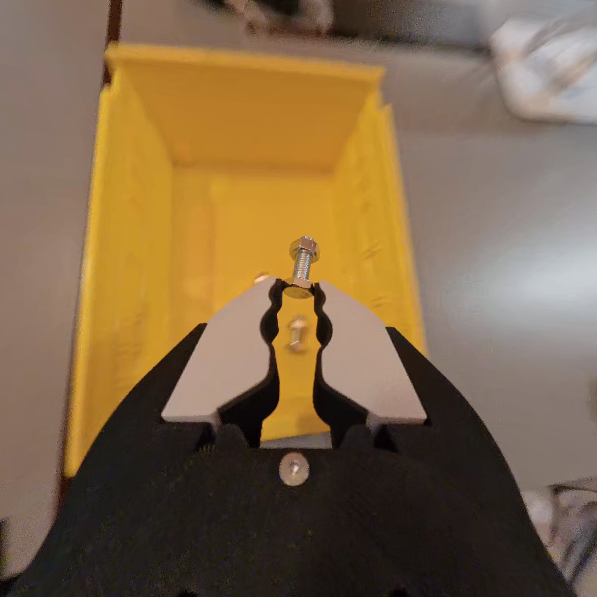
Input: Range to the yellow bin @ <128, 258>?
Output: I'd estimate 19.1 centimeters.
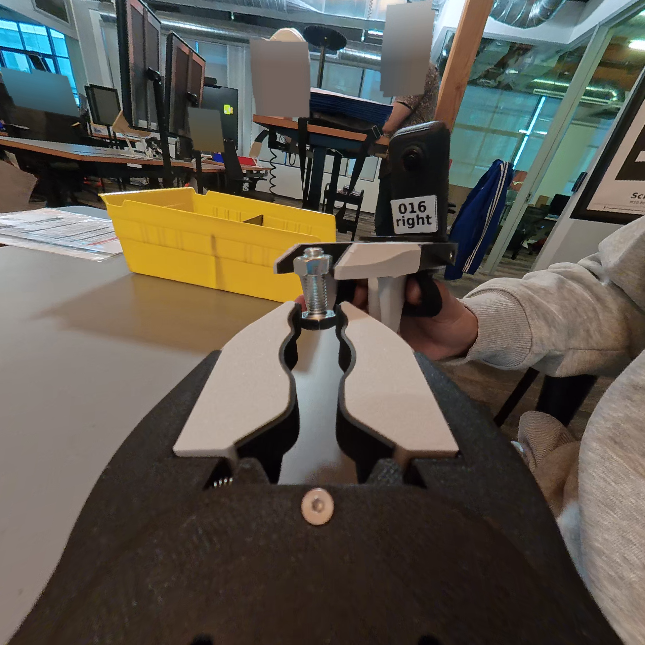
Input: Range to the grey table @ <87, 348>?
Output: I'd estimate 25.0 centimeters.
